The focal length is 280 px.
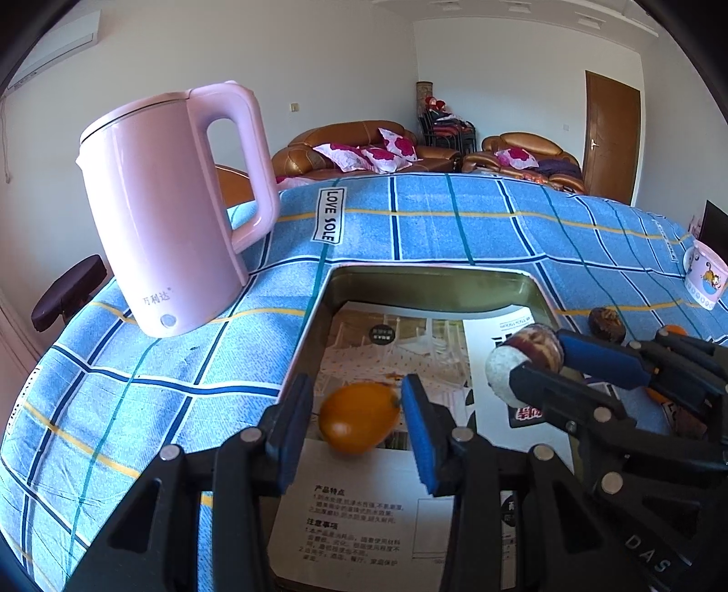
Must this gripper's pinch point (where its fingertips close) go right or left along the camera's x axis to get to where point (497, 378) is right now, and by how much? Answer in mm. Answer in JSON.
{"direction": "right", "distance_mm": 65}

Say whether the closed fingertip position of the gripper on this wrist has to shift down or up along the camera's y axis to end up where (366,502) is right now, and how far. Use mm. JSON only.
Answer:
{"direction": "down", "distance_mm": 59}

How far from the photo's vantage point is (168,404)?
162mm

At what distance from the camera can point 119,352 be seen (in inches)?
7.97

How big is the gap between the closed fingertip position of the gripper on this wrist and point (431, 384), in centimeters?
6.1

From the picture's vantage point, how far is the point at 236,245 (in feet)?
0.83

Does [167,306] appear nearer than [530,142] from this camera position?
Yes

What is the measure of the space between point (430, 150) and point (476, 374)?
3496 millimetres

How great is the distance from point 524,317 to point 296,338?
6.76 inches

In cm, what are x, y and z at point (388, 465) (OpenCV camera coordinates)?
(1.7, 8.0, 12.9)

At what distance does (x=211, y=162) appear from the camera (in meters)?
0.20

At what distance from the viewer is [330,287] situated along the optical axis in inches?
7.57

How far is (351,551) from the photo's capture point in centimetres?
9.4

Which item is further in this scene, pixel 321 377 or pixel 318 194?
pixel 318 194

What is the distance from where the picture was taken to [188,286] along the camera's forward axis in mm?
215

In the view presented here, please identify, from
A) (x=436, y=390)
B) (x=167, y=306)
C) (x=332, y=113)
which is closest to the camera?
(x=436, y=390)

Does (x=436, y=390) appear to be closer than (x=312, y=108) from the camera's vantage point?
Yes

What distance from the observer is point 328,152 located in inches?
79.22

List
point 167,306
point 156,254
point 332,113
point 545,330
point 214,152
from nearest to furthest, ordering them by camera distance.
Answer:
point 545,330 < point 156,254 < point 167,306 < point 214,152 < point 332,113

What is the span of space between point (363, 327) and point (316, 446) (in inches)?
3.78

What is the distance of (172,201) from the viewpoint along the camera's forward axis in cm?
18.1

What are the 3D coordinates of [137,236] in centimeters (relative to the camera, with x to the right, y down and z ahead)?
(-18.4, -6.3, 17.4)

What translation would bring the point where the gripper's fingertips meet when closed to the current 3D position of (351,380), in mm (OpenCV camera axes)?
(-2, 9, 45)

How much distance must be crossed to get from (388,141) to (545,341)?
10.103ft

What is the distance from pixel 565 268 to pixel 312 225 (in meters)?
0.30

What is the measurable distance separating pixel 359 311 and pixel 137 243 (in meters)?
0.20

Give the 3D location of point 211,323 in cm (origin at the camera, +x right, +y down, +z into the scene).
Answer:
(-13.5, 1.1, 23.6)
